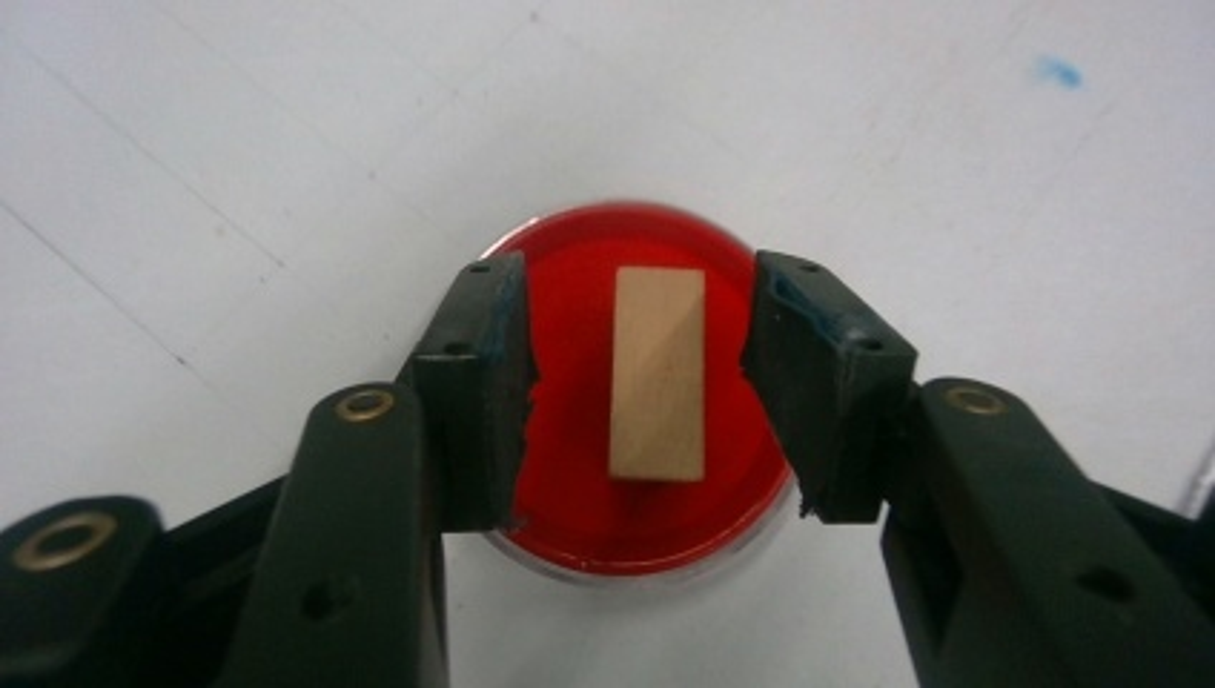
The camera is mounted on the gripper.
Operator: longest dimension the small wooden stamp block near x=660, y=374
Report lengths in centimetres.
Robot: 3.6 centimetres
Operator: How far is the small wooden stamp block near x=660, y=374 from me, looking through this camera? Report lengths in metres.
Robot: 0.103 metres
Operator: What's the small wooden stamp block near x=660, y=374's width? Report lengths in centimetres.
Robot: 1.5 centimetres
